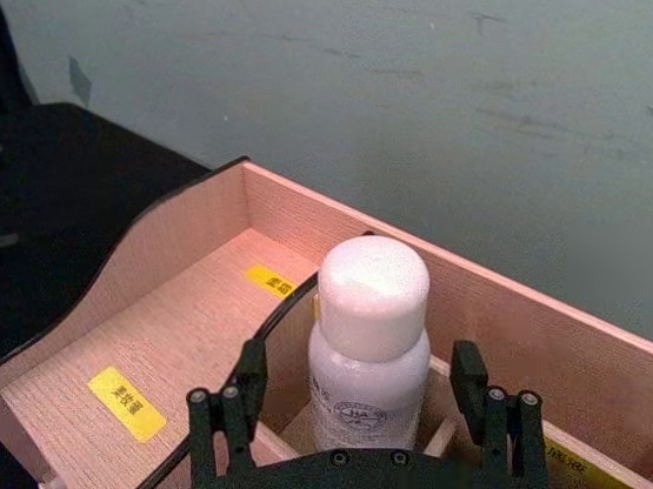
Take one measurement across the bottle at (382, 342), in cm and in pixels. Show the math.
Real size ≈ 4.2 cm
Edge pixels: (309, 343), (428, 342)
Apparent size = √((428 − 309)² + (343 − 342)²) = 119 px
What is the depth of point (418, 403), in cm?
16.9
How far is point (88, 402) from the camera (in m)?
0.225
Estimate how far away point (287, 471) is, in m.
0.100
